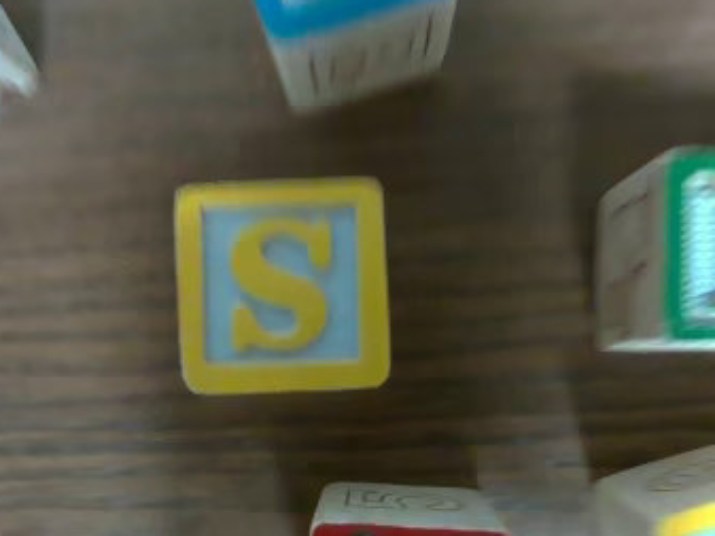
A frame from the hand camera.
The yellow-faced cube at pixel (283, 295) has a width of 3.0 cm.
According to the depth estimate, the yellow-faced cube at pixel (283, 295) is 10.0 cm from the camera.
